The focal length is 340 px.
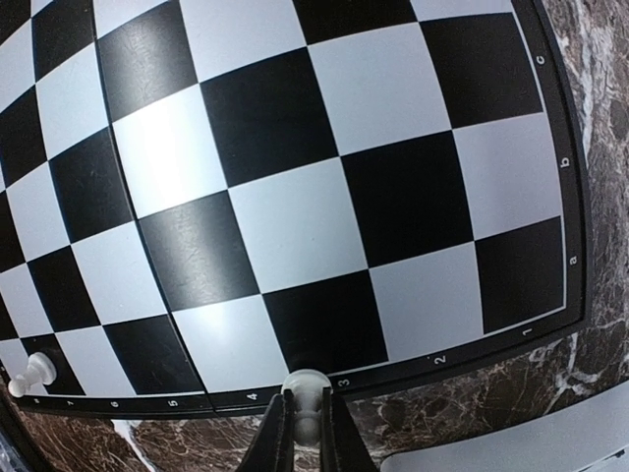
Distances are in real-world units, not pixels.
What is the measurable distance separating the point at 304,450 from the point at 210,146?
0.080m

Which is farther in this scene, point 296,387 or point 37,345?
point 37,345

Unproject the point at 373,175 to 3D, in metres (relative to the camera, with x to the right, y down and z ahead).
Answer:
(0.018, -0.016, 0.086)

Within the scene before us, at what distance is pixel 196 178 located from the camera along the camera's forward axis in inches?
3.56

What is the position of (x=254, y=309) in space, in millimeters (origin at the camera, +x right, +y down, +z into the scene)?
(-15, 21, 97)

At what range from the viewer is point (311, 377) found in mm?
95

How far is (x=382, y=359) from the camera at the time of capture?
0.320 feet

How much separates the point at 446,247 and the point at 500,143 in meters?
0.034

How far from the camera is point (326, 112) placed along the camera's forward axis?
0.274ft

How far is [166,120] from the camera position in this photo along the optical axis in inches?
3.45

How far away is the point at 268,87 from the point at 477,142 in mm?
58

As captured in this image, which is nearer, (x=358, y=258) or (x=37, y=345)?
(x=358, y=258)

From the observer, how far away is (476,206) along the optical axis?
0.085 m

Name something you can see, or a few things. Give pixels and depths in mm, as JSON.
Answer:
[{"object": "white pawn", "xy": [307, 390], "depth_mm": 91}]

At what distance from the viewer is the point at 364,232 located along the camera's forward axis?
9.0 cm

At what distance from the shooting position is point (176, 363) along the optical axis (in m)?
0.105

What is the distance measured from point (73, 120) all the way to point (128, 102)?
0.95 inches
